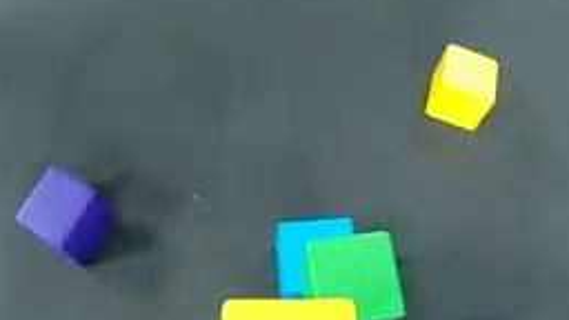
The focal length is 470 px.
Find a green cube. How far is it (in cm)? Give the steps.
Location: (352, 265)
Edges: (312, 290), (397, 274)
Apparent size = √((397 − 312)² + (290 − 274)²) = 86 px
True size ≈ 2.9 cm
Distance = focal length × true size ÷ apparent size = 470 × 2.9 ÷ 86 = 15.8 cm
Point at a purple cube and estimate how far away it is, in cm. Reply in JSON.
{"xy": [61, 210], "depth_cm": 18.3}
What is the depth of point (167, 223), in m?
0.216
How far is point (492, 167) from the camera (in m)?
0.244
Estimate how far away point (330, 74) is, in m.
0.262
